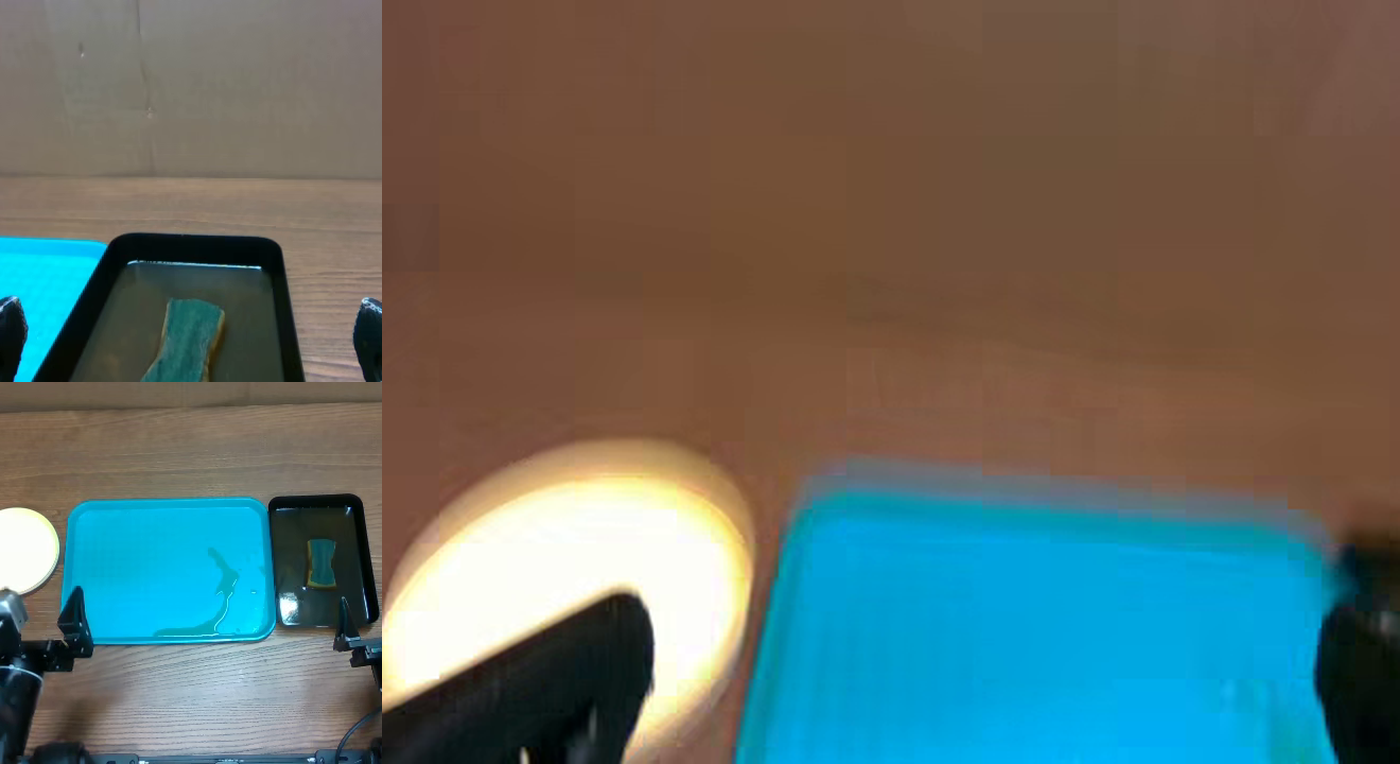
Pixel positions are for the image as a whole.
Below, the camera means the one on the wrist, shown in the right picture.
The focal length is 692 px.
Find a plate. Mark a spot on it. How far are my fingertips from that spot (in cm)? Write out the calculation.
Where the fingertips would meet: at (978, 628), depth: about 9.5 cm
Plate: at (557, 564), depth: about 42.1 cm
Forward = object depth - fingertip depth = 42.1 - 9.5 = 32.6 cm
Right of the fingertips: about -26.4 cm
Down from the fingertips: about 7.7 cm
Total distance = sqrt(forward^2 + right^2 + down^2) = sqrt(32.6^2 + (-26.4)^2 + 7.7^2) = 42.6 cm
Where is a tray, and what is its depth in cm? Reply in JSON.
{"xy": [1044, 635], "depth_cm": 45.3}
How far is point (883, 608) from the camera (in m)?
0.45
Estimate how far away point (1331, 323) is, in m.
0.73
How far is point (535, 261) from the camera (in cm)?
64.9
